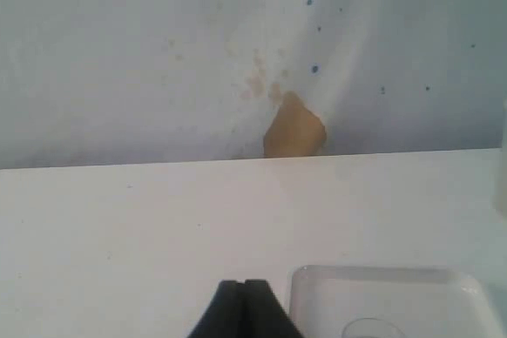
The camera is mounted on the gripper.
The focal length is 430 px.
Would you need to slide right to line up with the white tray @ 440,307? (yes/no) Yes.
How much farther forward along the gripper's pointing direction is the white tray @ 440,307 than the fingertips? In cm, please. ~21.9 centimetres.
